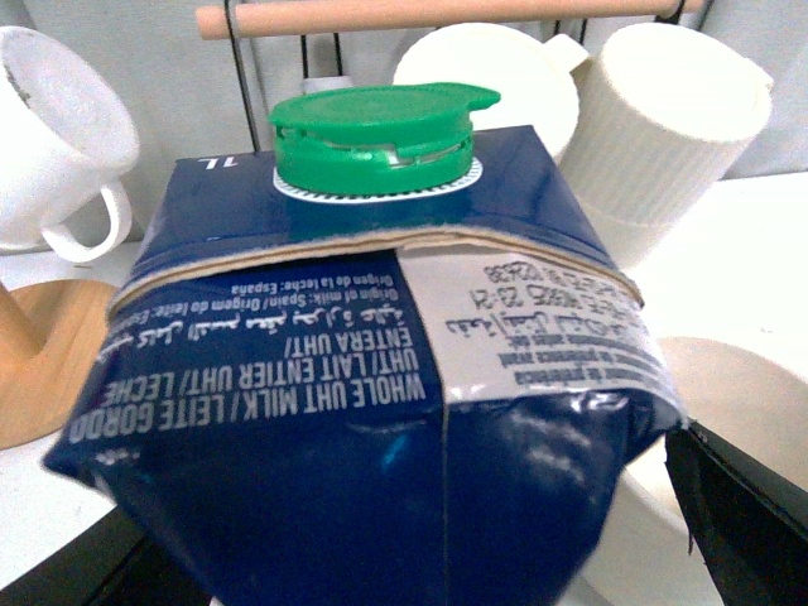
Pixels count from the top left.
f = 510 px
(1) If someone looked at this image through the back of the sheet, on which side of the cup would they see the white mug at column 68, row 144, left or right?
Solution: right
(2) Suppose the white mug and the cup swapped spots. In the image, which side of the white mug would the cup then be on: left or right?
Solution: left
